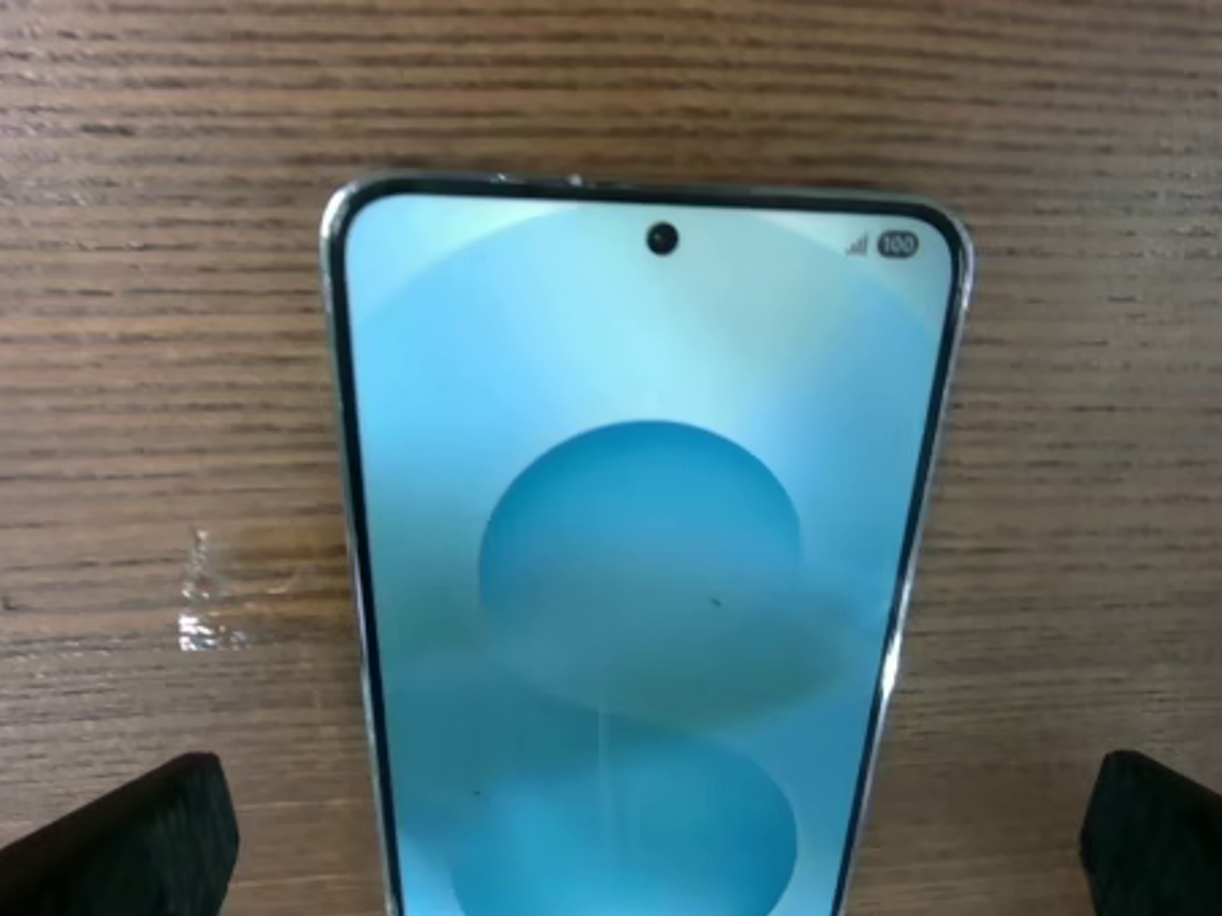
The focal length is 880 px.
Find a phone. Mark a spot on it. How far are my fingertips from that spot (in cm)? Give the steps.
Where the fingertips would meet: pixel (656, 802), depth ≈ 9.5 cm
Phone: pixel (643, 361), depth ≈ 9.8 cm
Forward = object depth - fingertip depth = 9.8 - 9.5 = 0.3 cm
Right of the fingertips ≈ -0.1 cm
Down from the fingertips ≈ -4.8 cm
Distance = √(forward² + right² + down²) = √(0.3² + (-0.1)² + (-4.8)²) = 4.8 cm
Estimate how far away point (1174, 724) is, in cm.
14.5
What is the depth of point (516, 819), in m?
0.121
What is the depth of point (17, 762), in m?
0.117
